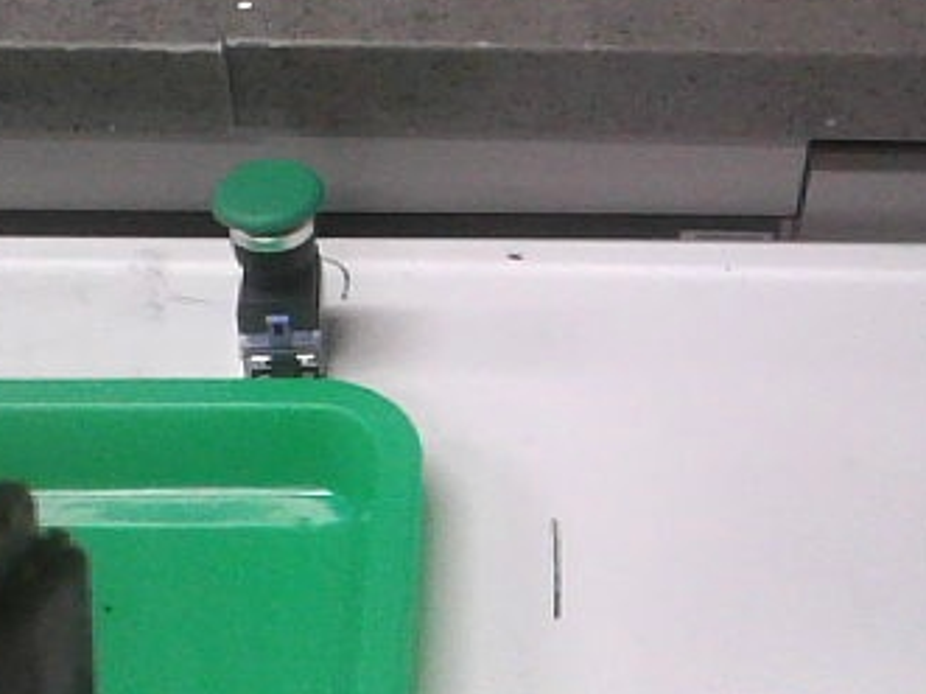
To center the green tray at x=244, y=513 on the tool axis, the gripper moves 84 mm to the left and 184 mm down.
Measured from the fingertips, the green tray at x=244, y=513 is 350 mm away.
